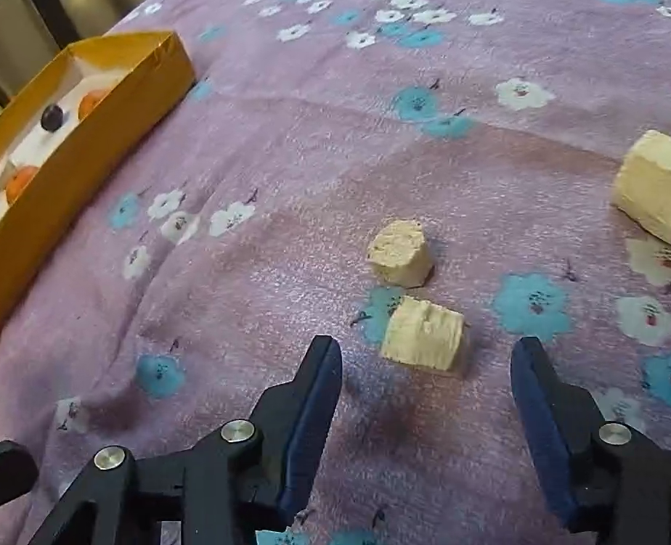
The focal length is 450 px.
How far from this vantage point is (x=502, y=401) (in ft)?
0.396

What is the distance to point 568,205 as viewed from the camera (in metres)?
0.146

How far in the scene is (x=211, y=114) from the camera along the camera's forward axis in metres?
0.247

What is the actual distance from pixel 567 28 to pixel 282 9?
22.5 centimetres

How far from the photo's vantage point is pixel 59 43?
1478 mm

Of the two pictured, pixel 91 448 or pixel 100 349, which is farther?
pixel 100 349

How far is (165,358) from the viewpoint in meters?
0.166

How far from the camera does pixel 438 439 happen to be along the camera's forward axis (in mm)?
122

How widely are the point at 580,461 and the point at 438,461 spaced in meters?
0.058

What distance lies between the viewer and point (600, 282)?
0.420 feet

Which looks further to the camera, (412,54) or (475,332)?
(412,54)

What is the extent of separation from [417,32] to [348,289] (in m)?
0.174

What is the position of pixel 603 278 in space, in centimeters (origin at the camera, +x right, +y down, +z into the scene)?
(8.8, 0.3, 12.8)

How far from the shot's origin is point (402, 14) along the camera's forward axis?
256 millimetres

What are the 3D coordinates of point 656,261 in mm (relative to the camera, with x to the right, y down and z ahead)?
(108, -2, 124)

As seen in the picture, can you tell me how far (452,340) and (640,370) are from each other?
6.1 cm

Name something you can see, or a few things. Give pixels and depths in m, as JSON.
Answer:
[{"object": "purple flowered bench cloth", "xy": [497, 53], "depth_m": 0.206}]

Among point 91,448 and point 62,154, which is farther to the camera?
point 62,154
